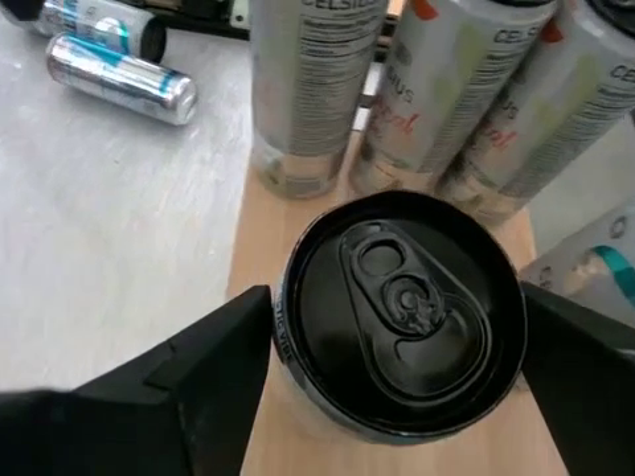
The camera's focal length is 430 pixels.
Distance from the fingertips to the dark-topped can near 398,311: one centimetre.
